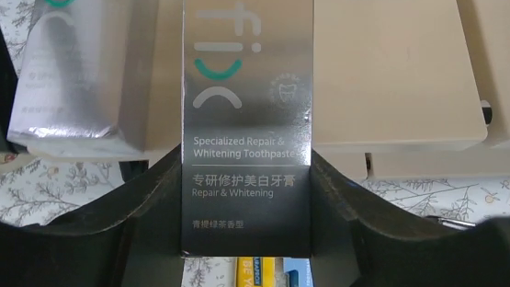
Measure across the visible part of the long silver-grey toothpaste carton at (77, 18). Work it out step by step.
Real span ≈ 5.5 cm
Opposite edges: (33, 14), (154, 25)
Apparent span = sqrt((154 - 33)^2 + (25 - 14)^2) = 121 px
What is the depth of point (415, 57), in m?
0.187
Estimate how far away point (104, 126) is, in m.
0.140
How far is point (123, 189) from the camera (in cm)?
9.4
